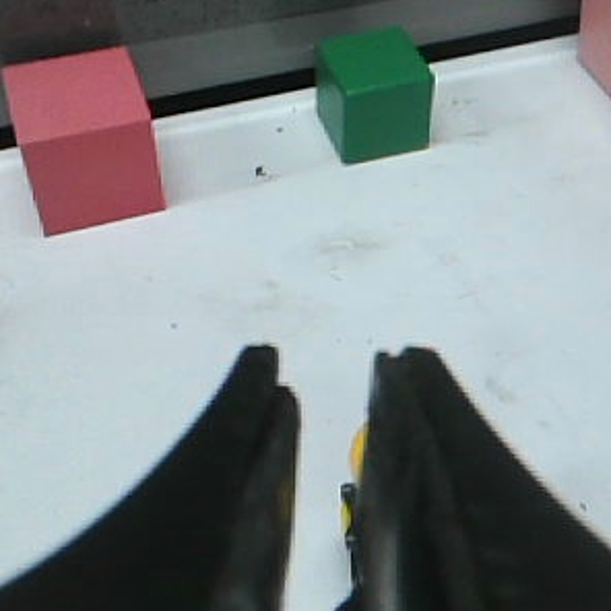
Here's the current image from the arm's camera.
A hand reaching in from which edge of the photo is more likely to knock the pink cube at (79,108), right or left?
left
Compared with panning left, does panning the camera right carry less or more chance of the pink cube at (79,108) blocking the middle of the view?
less
